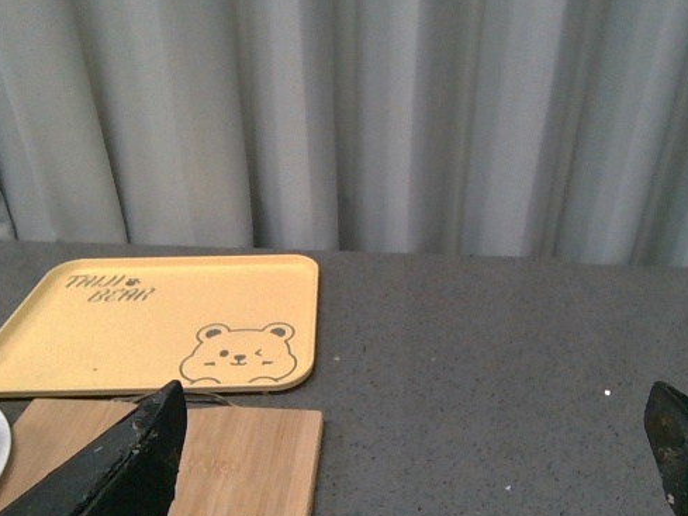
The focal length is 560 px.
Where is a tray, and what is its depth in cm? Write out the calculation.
Position in the image: (118, 326)
Opposite edges: (0, 329), (315, 321)
Size in the image = √((315 - 0)² + (329 - 321)²) = 315 px
Actual size ≈ 31.7 cm
Depth = focal length · actual size / size in the image = 560 · 31.7 / 315 = 56.4 cm
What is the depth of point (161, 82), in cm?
61.2
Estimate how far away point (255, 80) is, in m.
0.640
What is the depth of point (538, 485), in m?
0.406
